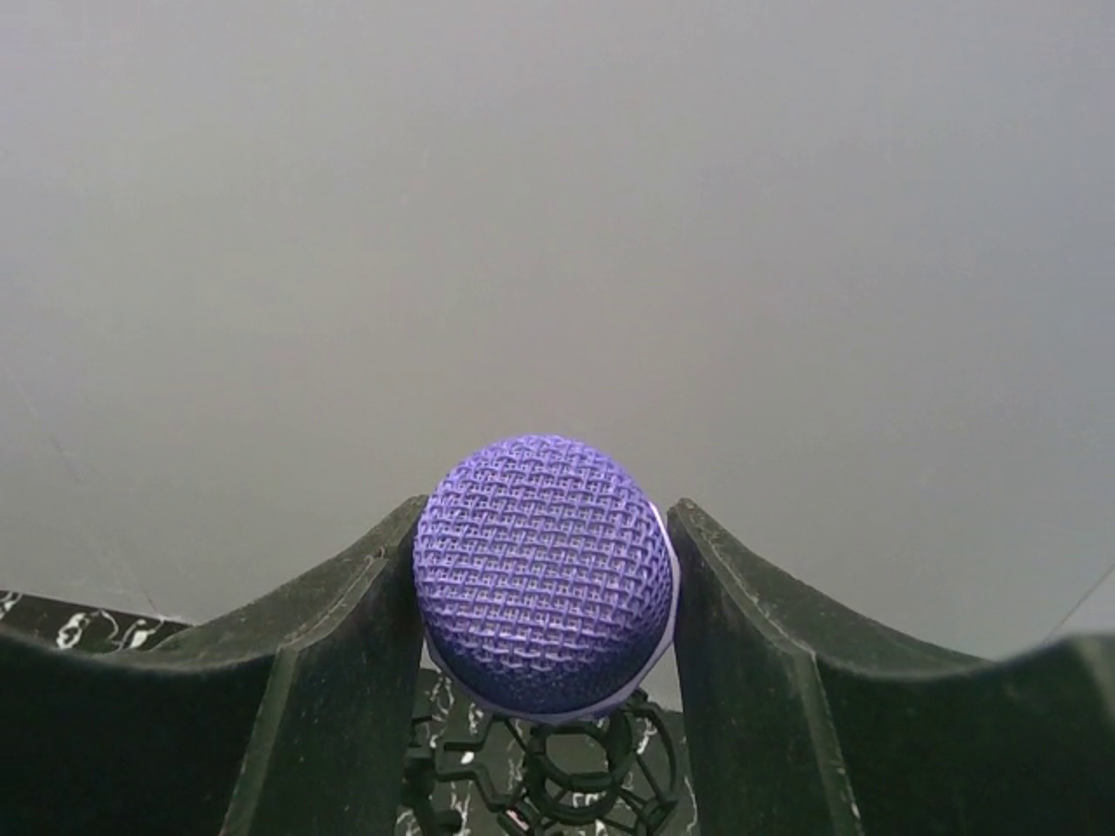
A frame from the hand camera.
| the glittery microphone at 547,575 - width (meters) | 0.045 |
